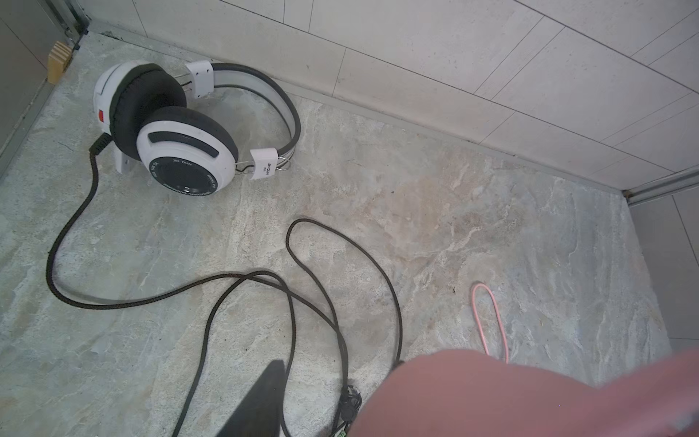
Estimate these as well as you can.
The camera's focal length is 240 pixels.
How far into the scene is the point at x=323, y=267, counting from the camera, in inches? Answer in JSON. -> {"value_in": 13.6}
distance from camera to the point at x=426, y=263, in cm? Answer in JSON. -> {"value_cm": 39.2}
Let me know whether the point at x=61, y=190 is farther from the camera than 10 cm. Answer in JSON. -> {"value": true}
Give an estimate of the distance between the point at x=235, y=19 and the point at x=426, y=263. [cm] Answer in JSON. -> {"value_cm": 45.1}
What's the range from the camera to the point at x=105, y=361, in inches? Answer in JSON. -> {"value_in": 10.0}
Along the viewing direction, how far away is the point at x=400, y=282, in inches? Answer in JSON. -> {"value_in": 14.6}
